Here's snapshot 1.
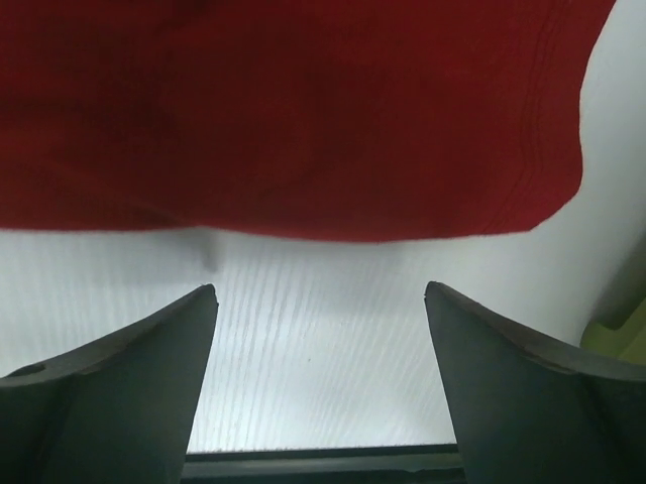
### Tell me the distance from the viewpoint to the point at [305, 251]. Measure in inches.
6.4

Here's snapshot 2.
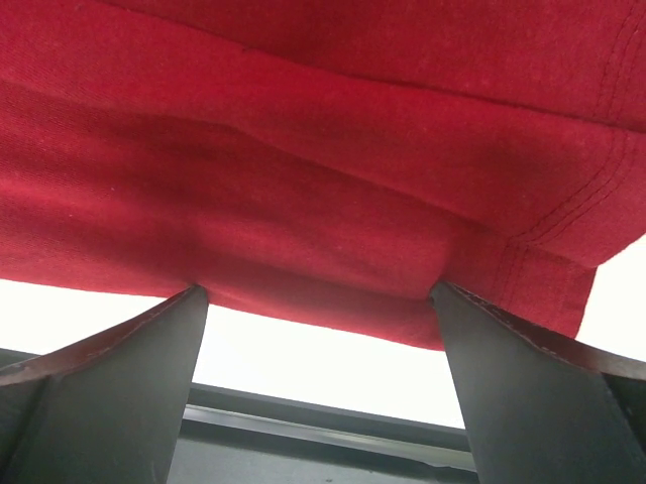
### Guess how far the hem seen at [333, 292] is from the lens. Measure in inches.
5.9

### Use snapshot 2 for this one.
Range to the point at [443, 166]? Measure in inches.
5.0

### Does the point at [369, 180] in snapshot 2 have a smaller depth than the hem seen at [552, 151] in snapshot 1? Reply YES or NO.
YES.

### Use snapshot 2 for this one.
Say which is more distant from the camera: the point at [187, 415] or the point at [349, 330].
point at [187, 415]

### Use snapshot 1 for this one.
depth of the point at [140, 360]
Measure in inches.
3.5

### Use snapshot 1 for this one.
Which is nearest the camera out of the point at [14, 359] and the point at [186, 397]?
point at [186, 397]

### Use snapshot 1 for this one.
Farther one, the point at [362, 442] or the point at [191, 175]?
point at [362, 442]

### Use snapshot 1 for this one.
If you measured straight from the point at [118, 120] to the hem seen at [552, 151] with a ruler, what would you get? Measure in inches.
6.4

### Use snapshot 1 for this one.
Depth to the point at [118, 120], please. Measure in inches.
5.1

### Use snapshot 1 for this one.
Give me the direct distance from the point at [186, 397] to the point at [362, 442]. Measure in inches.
6.0

